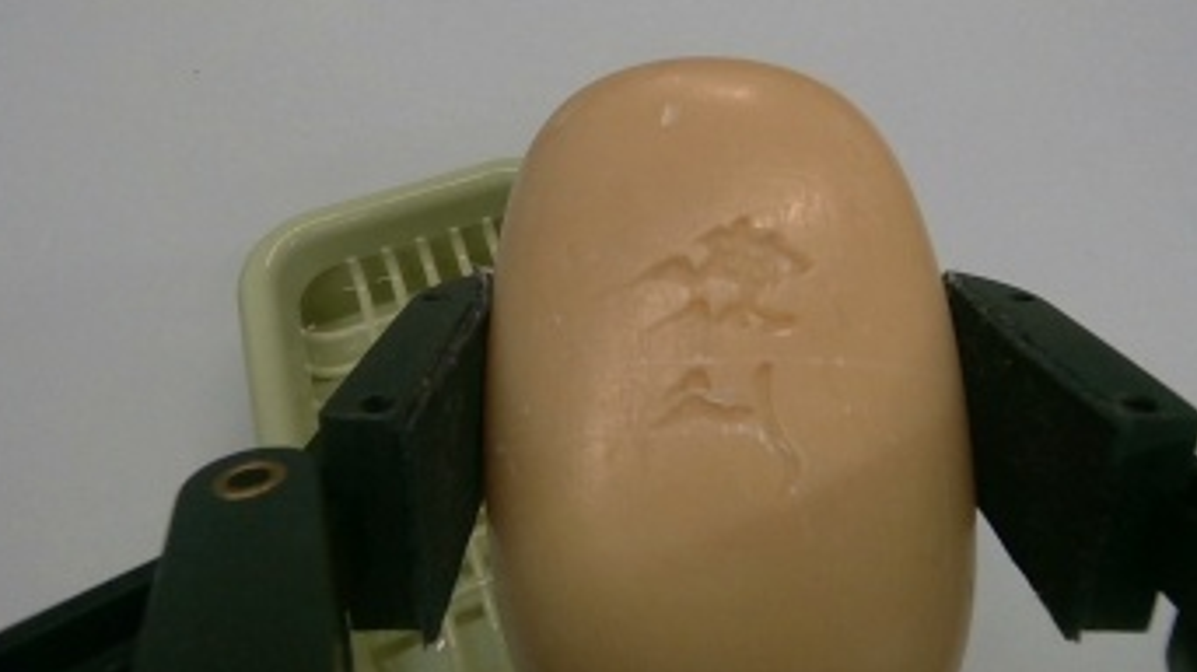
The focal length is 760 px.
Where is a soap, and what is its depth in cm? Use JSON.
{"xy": [726, 449], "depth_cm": 7.3}
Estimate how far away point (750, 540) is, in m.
0.070
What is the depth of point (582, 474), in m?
0.074
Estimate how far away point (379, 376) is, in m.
0.074
